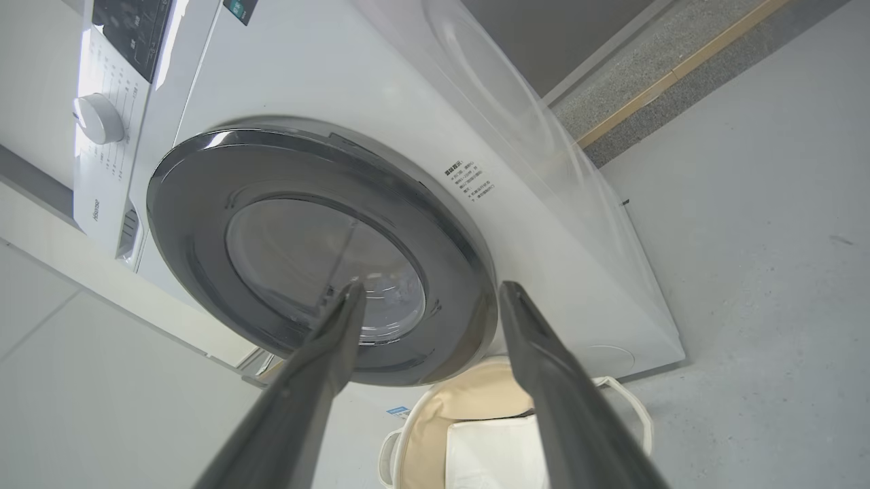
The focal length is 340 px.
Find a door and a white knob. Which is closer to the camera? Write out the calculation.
Door: at (461, 272), depth ≈ 37.2 cm
White knob: at (96, 119), depth ≈ 33.7 cm
Comparison: 33.7 < 37.2
Closer to the camera: white knob
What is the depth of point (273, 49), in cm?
29.4
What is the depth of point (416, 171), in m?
0.343
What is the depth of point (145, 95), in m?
0.323
